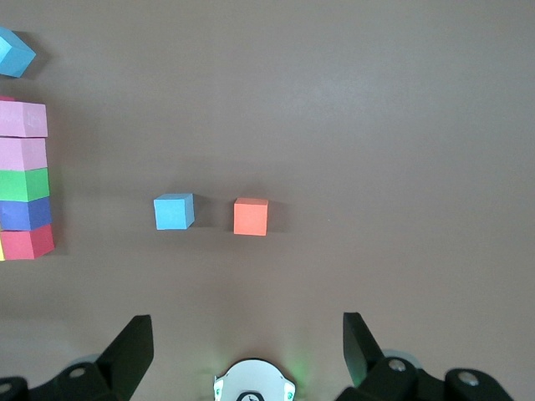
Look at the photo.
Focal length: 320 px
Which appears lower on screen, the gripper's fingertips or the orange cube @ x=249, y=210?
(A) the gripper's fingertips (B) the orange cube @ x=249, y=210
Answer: (A)
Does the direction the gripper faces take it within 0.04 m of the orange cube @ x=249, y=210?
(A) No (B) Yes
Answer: (B)
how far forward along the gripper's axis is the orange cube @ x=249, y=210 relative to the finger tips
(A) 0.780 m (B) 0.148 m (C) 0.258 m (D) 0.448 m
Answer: (D)
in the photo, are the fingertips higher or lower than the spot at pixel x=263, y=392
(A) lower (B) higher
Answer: (B)
